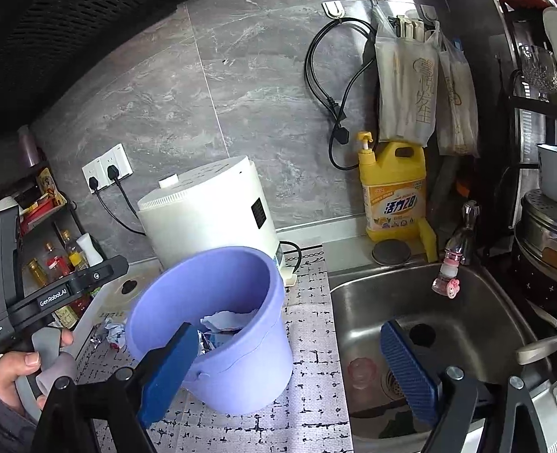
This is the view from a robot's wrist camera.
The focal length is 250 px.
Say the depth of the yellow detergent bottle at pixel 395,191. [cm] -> 45.1 cm
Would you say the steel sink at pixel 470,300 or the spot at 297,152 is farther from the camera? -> The spot at 297,152
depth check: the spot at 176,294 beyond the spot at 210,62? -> No
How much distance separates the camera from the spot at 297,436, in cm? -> 21.0 cm
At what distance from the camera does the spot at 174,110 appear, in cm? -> 48.0 cm
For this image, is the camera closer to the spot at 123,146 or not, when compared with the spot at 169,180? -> No
